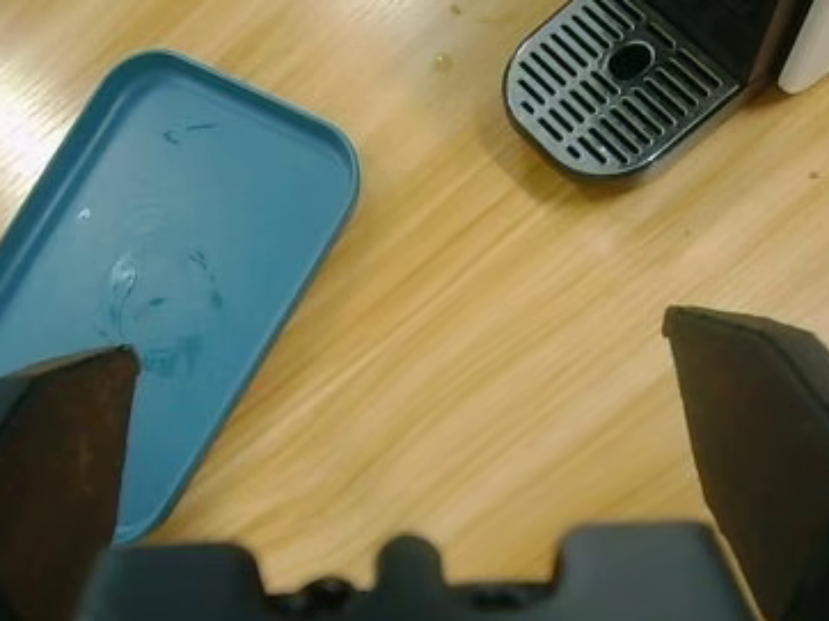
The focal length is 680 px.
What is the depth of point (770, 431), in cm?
9.0
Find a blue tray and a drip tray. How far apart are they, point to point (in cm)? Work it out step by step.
Blue tray: at (182, 221), depth ≈ 36.0 cm
Drip tray: at (608, 90), depth ≈ 29.5 cm
Gap across the image ≈ 21.0 cm
Depth gap = 36.0 - 29.5 = 6.5 cm
Distance = √(gap across the image² + depth gap²) = √(21.0² + 6.5²) = 22.0 cm
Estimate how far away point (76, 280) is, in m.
0.368
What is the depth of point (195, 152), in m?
0.366
